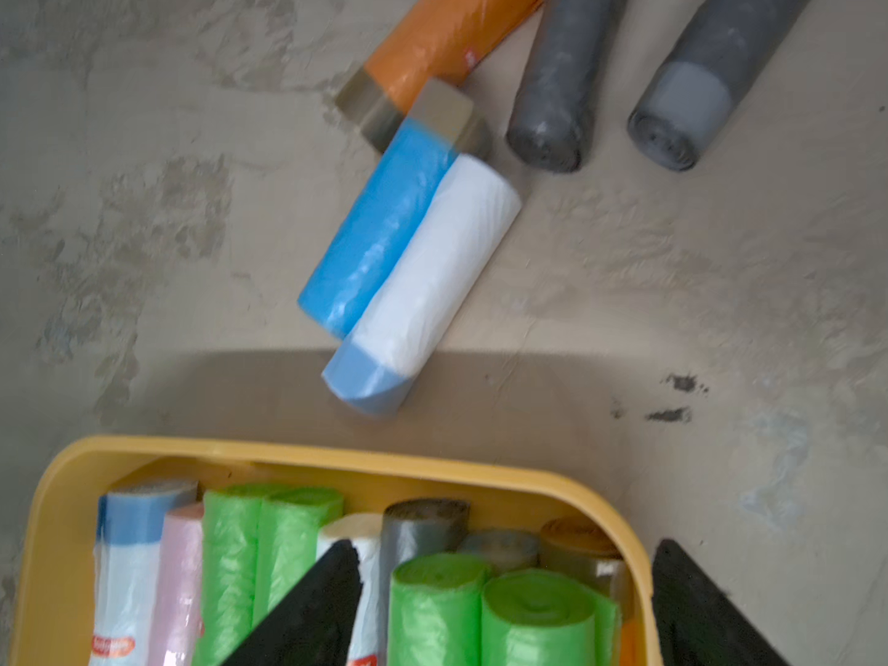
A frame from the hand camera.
The side offset from the fingertips to the green rolls works out to 1 centimeter to the right.
For the fingers to point right at the green rolls, the wrist-cam view says move down.
The approach-axis offset between the TCP and the green rolls is 3 centimeters.
